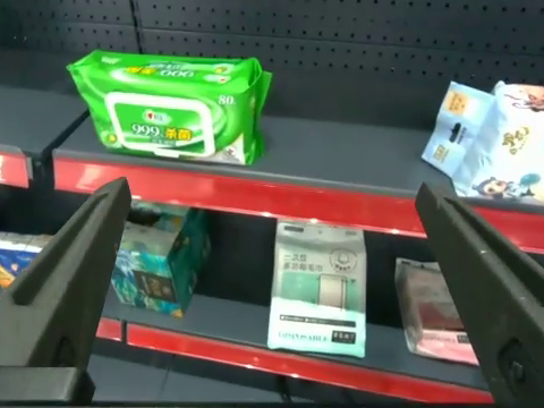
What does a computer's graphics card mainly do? It processes and produces the images shown on the screen.
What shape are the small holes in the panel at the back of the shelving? Small and round
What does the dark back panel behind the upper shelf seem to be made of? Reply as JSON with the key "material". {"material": "metal"}
Tell me the distance from the viewpoint to the pale green pack near (x=316, y=282). (in millimeters) 701 millimetres.
Identify the one closer to the camera: the spot at pixel (x=297, y=171) or the teal box near (x=158, y=261). The spot at pixel (x=297, y=171).
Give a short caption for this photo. Packaged goods on store shelves
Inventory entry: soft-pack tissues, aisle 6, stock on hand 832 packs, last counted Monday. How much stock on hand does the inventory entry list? 832 packs
